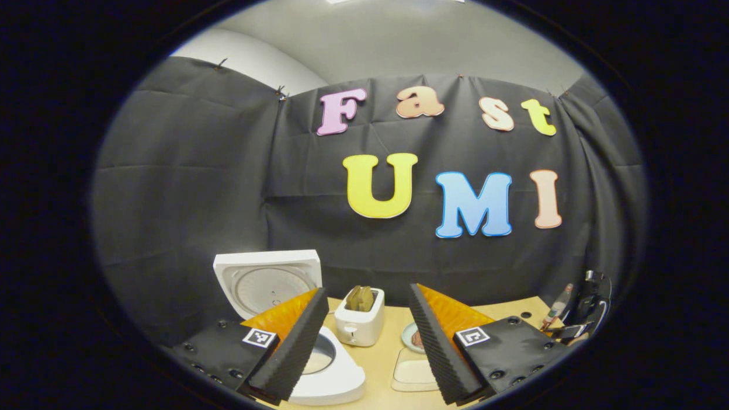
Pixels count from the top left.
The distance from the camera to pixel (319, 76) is 2.046 m.
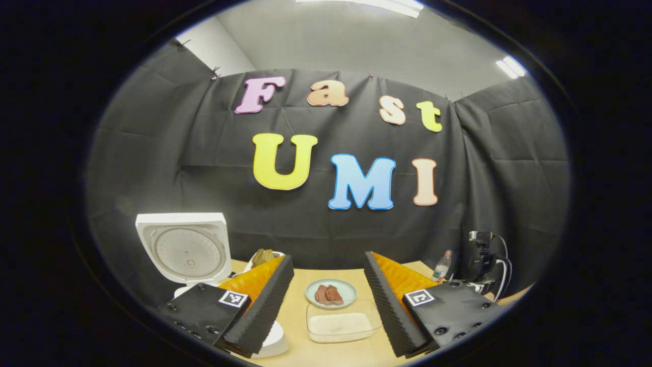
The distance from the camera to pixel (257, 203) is 0.826 m.
